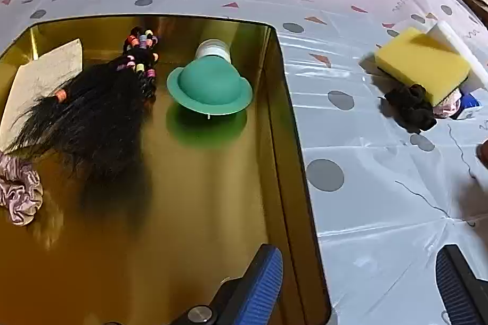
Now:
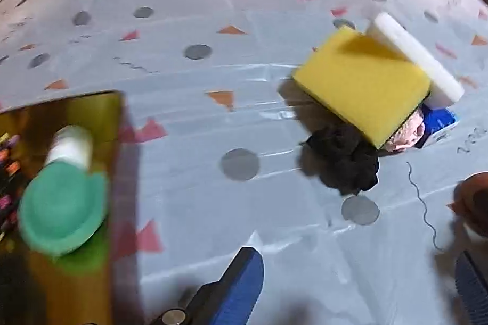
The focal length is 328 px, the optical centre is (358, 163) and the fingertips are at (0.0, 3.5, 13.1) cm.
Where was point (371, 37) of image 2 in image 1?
[431, 36]
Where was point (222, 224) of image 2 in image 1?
[334, 130]
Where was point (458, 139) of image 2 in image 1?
[479, 120]
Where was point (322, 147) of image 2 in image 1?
[398, 98]
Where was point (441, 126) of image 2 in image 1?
[471, 106]
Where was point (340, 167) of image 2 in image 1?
[410, 113]
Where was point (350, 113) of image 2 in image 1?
[418, 78]
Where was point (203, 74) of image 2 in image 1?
[302, 41]
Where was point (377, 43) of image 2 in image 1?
[435, 40]
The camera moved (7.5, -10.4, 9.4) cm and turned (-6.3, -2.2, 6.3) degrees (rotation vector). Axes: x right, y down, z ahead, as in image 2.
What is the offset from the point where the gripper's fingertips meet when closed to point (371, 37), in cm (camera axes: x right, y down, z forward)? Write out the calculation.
In image 1: (431, 36)
Lens distortion: too large to triangulate
Estimated depth: about 26.2 cm
Right of the camera: about 1.1 cm
Down from the camera: about -10.6 cm
From the fingertips = (right, down, depth) - fingertips = (1.1, -10.6, 26.2) - (0.0, 3.5, 13.1) = (1.1, -14.1, 13.1) cm
Between the fingers? no
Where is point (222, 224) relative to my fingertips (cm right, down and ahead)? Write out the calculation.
In image 1: (334, 130)
Lens distortion: noticeable, but triangulation still works here
Corrected for the turn = (334, 130) rotated by (6.3, 2.2, -6.3) degrees = (341, 95)
Disparity in y = 95 - 224 = -129 px
Pixels from centre = 95 - 163 = -68 px
Depth = (focal length * move down - pixels from centre * move ahead) / disparity = (328 * (-10.4) - (-68) * 9.4) / (-129) = (-3411.2 - (-639.2)) / (-129) = -2772 / (-129) = 21.5 cm
Right of the camera: about -9.5 cm
Down from the camera: about 4.4 cm
From the fingertips = (right, down, depth) - fingertips = (-9.5, 4.4, 21.5) - (0.0, 3.5, 13.1) = (-9.5, 0.9, 8.4) cm
Between the fingers? no
